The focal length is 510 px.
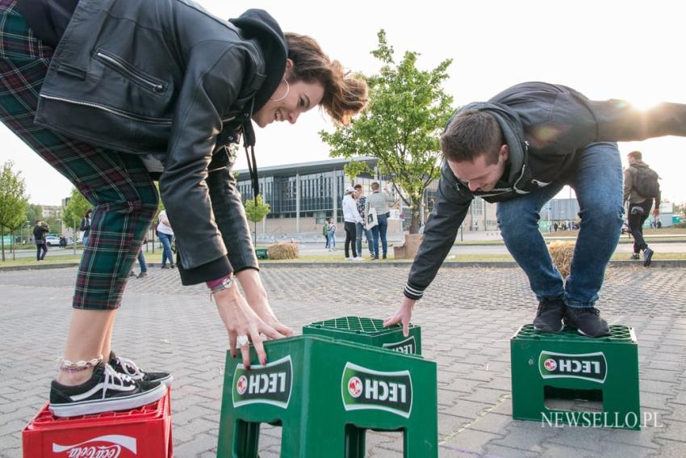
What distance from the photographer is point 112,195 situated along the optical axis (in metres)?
1.97

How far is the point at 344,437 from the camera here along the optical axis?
152 cm

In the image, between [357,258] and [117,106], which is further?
[357,258]

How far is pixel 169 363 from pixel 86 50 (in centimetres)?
257

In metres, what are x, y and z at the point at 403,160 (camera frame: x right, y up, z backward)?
(2.15, 2.45, -18.31)

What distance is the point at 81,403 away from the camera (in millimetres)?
1839

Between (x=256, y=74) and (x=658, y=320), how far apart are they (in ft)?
14.7

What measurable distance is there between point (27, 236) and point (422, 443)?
82.1 m

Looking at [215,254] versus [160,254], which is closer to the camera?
[215,254]

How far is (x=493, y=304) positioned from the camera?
6227 millimetres

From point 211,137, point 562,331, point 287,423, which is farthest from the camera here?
point 562,331

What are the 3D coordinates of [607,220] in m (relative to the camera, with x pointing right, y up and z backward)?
(1.34, 0.05, -2.60)

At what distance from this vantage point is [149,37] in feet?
5.94

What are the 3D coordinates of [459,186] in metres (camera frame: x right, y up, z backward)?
(0.59, 0.22, -2.58)

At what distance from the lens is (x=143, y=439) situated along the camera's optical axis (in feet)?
5.74

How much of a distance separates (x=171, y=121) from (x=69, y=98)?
1.08ft

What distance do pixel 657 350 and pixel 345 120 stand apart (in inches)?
108

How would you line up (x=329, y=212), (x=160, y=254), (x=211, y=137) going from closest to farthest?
(x=211, y=137) < (x=160, y=254) < (x=329, y=212)

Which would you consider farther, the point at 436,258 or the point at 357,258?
the point at 357,258

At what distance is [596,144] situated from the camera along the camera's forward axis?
2771 mm

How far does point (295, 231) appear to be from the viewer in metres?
73.3

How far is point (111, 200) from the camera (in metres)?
1.98

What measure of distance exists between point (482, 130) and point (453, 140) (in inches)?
5.1
